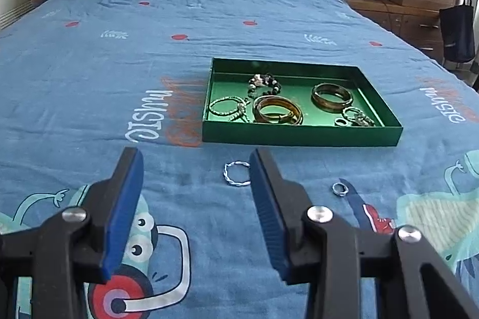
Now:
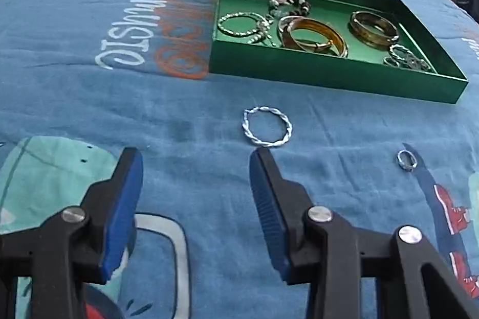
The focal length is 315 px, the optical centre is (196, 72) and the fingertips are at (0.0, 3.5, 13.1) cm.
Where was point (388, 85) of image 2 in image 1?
[333, 140]
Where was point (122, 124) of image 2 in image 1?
[146, 176]
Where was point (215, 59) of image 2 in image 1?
[206, 133]
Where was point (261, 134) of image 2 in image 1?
[235, 178]
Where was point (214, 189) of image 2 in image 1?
[204, 211]
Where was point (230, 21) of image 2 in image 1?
[218, 104]
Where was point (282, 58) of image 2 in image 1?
[253, 129]
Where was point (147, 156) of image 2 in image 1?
[162, 194]
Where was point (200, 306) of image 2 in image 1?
[195, 276]
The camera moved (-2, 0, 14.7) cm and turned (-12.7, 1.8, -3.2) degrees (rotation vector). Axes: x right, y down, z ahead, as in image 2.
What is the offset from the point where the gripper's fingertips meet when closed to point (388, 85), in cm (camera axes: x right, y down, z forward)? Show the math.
In image 1: (333, 140)
Lens distortion: too large to triangulate
Depth: about 27.3 cm
Right of the camera: about 19.1 cm
Down from the camera: about 1.4 cm
Offset = (right, down, depth) - fingertips = (19.1, 1.4, 27.3) - (0.0, 3.5, 13.1) = (19.1, -2.1, 14.2) cm
Between the fingers? no
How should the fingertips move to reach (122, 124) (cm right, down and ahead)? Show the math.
In image 1: (146, 176)
Lens distortion: too large to triangulate
Depth: about 23.8 cm
Right of the camera: about -5.8 cm
Down from the camera: about 4.1 cm
Offset = (right, down, depth) - fingertips = (-5.8, 4.1, 23.8) - (0.0, 3.5, 13.1) = (-5.8, 0.6, 10.7) cm
Between the fingers? no
